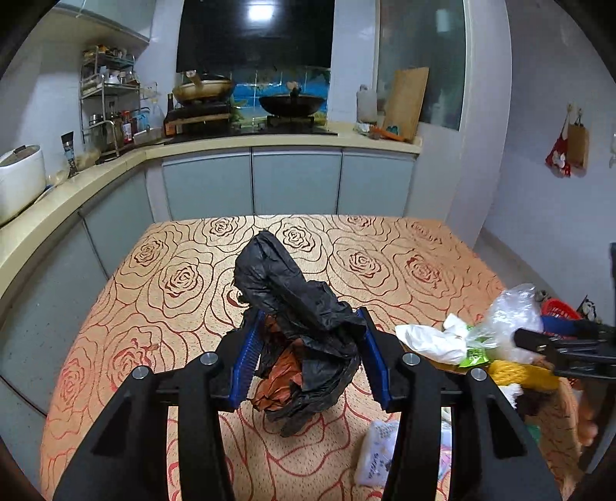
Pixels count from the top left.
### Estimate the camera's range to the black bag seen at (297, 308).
3.7 in

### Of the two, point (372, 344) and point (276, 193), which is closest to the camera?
point (372, 344)

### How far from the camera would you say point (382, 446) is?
4.6 in

